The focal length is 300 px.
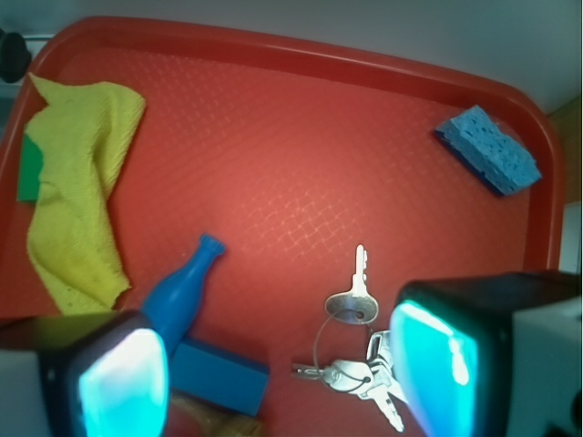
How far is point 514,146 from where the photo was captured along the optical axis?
18.7cm

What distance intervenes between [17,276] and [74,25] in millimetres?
198

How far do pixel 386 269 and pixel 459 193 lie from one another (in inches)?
3.00

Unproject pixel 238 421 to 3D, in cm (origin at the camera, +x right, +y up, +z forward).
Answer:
(-2.4, -12.2, 17.8)

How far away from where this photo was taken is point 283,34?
8.48 inches

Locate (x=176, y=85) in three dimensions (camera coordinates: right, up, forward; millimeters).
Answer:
(-75, 103, 220)

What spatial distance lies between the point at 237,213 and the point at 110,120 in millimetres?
112

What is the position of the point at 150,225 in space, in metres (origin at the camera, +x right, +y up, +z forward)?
(-0.087, -0.002, 0.207)

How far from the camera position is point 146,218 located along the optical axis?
8.17 inches

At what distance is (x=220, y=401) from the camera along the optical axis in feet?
0.59

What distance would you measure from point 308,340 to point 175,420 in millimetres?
100

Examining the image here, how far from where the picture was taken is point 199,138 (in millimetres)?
214

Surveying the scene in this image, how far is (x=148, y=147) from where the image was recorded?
0.702ft

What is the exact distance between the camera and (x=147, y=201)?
0.21 meters

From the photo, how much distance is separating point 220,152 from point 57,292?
0.460 ft

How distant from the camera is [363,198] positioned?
0.21 m

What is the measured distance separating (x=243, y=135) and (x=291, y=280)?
0.11 m

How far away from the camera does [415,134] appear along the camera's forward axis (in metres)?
0.21
